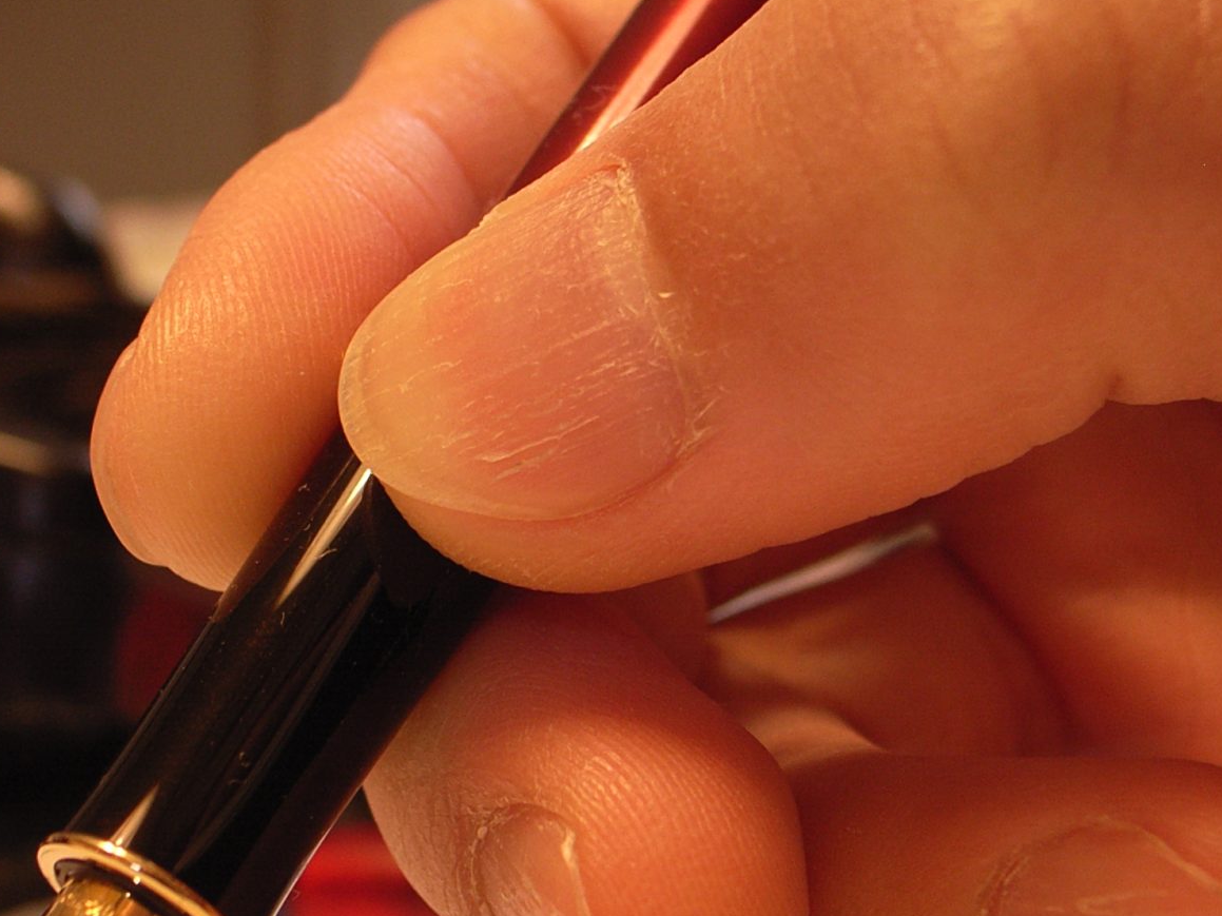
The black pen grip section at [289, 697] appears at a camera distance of 0.10 meters.
